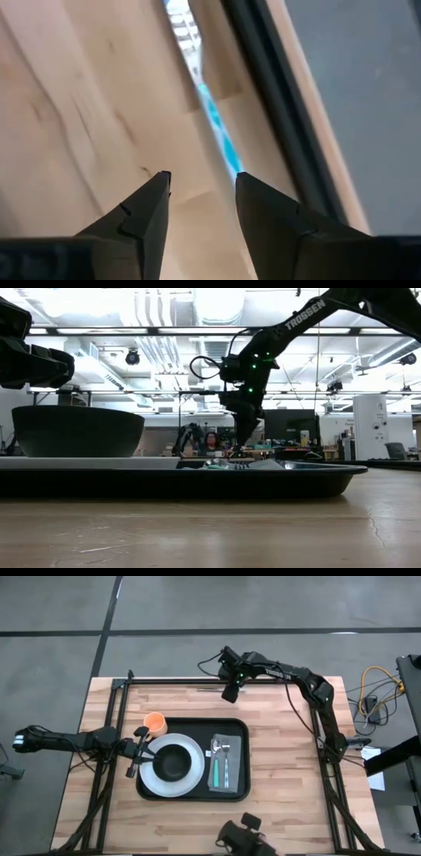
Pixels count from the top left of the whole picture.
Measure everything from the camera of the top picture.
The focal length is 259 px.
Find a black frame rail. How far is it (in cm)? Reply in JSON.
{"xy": [279, 119], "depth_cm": 16.9}
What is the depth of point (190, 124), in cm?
18.1
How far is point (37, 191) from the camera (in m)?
0.181
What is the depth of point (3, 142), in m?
0.176
